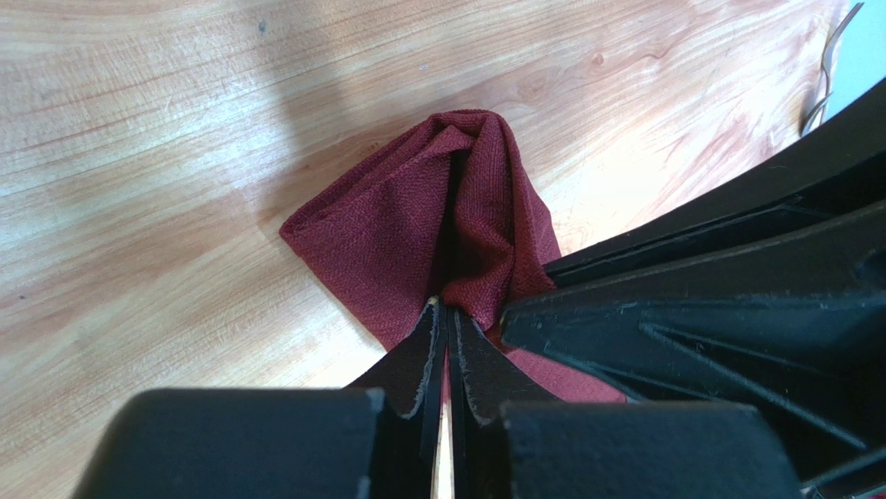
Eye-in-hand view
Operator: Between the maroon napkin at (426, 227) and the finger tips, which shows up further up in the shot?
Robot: the maroon napkin at (426, 227)
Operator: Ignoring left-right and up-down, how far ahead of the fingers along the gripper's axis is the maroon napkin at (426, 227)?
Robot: around 25 mm
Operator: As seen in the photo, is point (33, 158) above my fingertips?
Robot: yes
